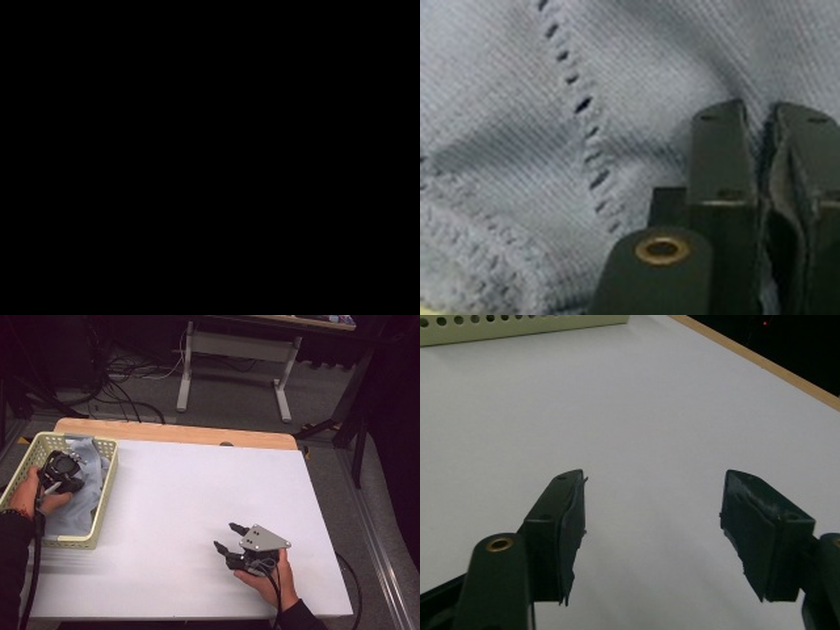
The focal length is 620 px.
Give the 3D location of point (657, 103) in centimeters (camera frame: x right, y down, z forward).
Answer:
(0.5, -1.0, 11.4)

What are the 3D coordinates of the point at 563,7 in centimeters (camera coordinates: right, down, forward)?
(-1.1, -2.6, 11.2)

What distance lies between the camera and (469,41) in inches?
4.61

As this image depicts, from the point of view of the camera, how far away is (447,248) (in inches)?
4.71

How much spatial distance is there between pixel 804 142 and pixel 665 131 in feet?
0.09

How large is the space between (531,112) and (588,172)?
0.01 m

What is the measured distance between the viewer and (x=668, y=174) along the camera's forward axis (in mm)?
114

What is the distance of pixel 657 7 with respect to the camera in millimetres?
108

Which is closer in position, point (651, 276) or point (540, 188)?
point (651, 276)

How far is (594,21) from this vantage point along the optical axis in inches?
4.37

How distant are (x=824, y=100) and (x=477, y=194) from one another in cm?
6.9

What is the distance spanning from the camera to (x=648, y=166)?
0.12 meters

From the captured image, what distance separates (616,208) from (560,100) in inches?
0.87

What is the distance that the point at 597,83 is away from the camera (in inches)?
4.49

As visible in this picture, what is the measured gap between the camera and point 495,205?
0.398 ft

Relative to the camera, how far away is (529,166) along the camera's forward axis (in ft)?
0.40

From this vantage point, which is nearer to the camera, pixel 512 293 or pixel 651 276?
pixel 651 276

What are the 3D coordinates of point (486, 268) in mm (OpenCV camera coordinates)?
(-26, 20, 117)

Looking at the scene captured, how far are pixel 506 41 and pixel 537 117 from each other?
0.01 m

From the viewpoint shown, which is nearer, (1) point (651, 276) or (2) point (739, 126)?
(1) point (651, 276)
